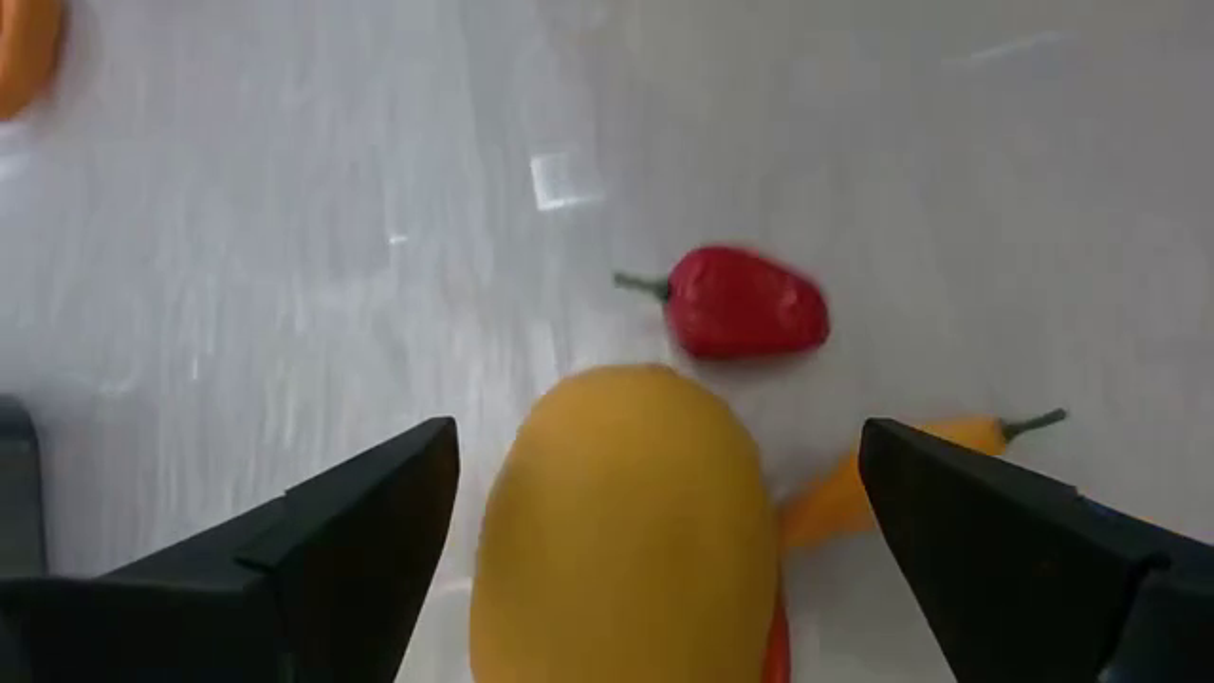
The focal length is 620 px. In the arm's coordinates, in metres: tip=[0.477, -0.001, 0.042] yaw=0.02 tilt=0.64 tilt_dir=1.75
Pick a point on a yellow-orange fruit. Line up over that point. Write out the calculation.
Yellow-orange fruit: pixel (628, 541)
Where the gripper would land: (669, 454)
Offset right in the image ~ -0.005 m
Offset up in the image ~ -0.015 m
Image right, in the arm's axes = (cos(yaw), sin(yaw)) = (cos(0.02), sin(0.02)) = (1.000, 0.020)
Image up, in the arm's axes = (-sin(yaw), cos(yaw)) = (-0.020, 1.000)
Move = offset right * image right + offset up * image up = -0.005 * (1.000, 0.020) + (-0.015) * (-0.020, 1.000) = (-0.005, -0.015) m
Target = tip + move = (0.477, -0.001) + (-0.005, -0.015) = (0.472, -0.016) m
Distance to move = sqrt((-0.005)**2 + (-0.015)**2) = 0.016 m
Already lined up (within 0.02 m)? 0.016 < 0.02, so yes
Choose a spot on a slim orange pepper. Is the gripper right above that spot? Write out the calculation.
Slim orange pepper: pixel (831, 507)
Where the gripper would land: (669, 454)
Offset right in the image ~ 0.034 m
Offset up in the image ~ -0.009 m
Image right, in the arm's axes = (cos(yaw), sin(yaw)) = (cos(0.02), sin(0.02)) = (1.000, 0.020)
Image up, in the arm's axes = (-sin(yaw), cos(yaw)) = (-0.020, 1.000)
Move = offset right * image right + offset up * image up = 0.034 * (1.000, 0.020) + (-0.009) * (-0.020, 1.000) = (0.034, -0.008) m
Target = tip + move = (0.477, -0.001) + (0.034, -0.008) = (0.511, -0.009) m
Distance to move = sqrt(0.034**2 + (-0.008)**2) = 0.035 m
Lined up (within 0.02 m)? 0.035 >= 0.02, so no
